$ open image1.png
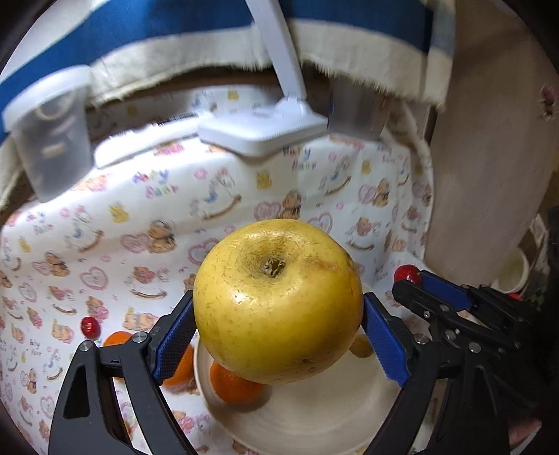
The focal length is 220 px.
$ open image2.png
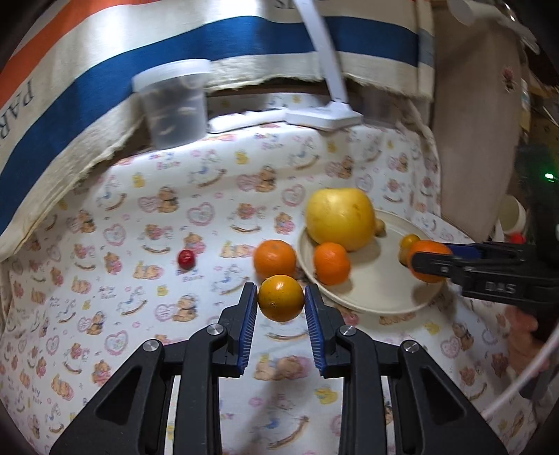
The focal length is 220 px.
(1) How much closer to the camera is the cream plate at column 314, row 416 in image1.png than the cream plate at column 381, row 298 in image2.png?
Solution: 79 millimeters
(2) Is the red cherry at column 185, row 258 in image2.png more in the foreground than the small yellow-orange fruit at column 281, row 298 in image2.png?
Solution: no
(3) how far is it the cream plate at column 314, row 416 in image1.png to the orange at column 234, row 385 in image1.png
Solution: about 79 millimeters
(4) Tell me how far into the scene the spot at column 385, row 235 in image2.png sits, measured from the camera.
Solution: about 294 millimeters
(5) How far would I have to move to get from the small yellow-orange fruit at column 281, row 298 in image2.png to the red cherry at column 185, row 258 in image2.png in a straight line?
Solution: about 186 millimeters
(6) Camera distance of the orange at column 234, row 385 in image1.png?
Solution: about 123 millimeters
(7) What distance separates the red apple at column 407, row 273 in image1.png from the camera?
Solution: about 145 millimeters
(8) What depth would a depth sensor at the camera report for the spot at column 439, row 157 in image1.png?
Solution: about 242 millimeters
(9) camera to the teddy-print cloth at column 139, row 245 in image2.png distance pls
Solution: about 255 millimeters
